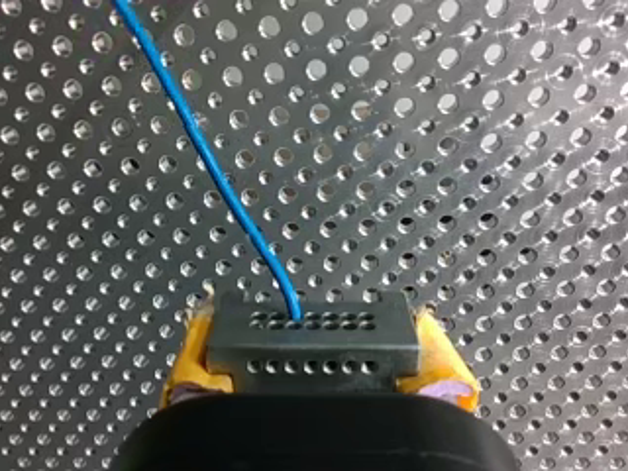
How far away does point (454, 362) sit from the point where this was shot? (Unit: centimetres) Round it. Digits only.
12

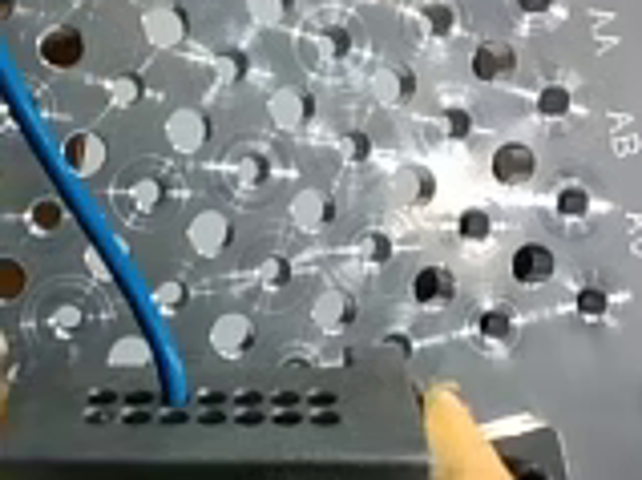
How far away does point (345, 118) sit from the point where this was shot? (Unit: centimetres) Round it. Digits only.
23

